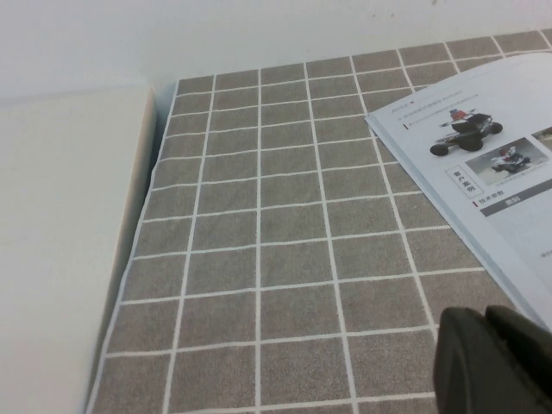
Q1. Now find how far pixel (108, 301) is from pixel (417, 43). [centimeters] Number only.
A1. 44.4

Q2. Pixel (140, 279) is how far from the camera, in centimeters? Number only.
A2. 36.1

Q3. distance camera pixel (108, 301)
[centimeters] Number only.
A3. 35.1

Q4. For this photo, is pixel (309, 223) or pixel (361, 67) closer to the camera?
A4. pixel (309, 223)

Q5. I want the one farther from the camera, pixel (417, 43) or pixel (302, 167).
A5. pixel (417, 43)

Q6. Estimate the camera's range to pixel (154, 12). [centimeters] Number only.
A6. 55.3

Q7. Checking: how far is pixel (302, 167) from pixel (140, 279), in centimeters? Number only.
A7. 16.4

